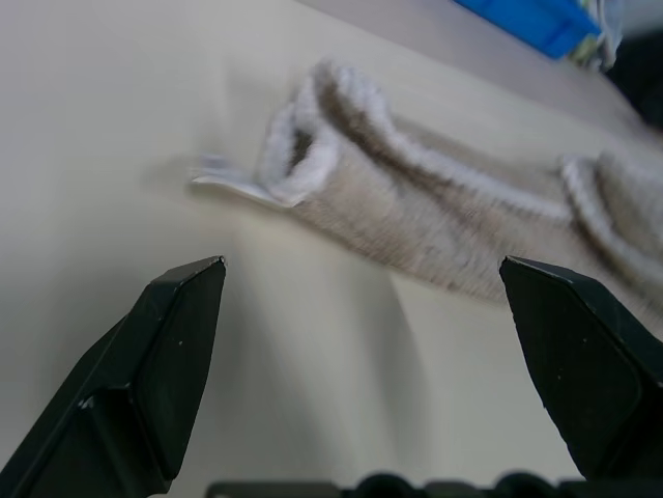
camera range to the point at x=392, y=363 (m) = 0.142
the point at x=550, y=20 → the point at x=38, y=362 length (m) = 0.607
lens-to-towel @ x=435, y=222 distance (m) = 0.183
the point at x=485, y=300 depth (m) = 0.180
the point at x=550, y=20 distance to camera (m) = 0.493
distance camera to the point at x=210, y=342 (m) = 0.092
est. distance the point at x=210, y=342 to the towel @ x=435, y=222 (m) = 0.122
